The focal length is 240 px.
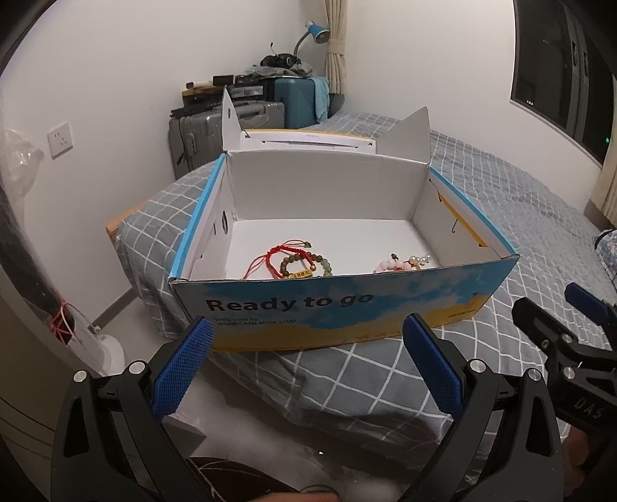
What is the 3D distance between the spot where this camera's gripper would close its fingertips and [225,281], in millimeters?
56

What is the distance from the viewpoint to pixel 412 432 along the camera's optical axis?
195mm

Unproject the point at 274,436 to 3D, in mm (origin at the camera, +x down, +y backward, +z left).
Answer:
(567, -572, 101)

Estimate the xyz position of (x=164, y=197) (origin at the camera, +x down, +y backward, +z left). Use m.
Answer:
(-0.119, -0.425, 0.301)

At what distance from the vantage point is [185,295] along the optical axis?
0.490 ft

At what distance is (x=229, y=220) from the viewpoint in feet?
1.127

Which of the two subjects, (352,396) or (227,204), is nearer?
(352,396)

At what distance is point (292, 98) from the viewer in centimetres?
90.5

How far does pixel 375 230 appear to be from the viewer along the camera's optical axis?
390mm

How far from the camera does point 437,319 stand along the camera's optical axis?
0.237 m

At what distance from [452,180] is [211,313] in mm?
862

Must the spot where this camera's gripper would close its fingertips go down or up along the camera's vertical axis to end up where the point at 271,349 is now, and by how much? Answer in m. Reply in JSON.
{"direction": "down", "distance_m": 0.063}

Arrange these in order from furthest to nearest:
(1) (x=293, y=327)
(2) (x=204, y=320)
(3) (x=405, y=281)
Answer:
(1) (x=293, y=327)
(3) (x=405, y=281)
(2) (x=204, y=320)

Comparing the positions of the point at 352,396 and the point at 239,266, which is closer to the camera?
the point at 352,396

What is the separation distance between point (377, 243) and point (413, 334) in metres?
0.280

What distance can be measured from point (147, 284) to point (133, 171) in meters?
0.612

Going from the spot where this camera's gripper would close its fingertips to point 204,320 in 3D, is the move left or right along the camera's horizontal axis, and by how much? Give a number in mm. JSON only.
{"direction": "left", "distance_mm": 47}

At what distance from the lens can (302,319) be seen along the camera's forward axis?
189mm

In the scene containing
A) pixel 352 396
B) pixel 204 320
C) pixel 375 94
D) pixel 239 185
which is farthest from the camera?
pixel 375 94

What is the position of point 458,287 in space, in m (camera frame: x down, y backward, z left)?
(0.033, -0.196, -0.148)

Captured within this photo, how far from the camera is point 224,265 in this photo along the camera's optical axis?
0.296 m

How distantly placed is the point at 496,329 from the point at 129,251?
62.4 cm

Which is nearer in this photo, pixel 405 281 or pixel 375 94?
pixel 405 281

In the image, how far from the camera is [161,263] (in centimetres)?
32.4

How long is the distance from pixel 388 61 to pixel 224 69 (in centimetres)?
87.4

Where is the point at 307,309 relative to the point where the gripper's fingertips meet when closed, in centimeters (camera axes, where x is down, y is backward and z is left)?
(0.8, -4.8, -0.1)

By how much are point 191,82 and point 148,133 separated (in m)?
0.247
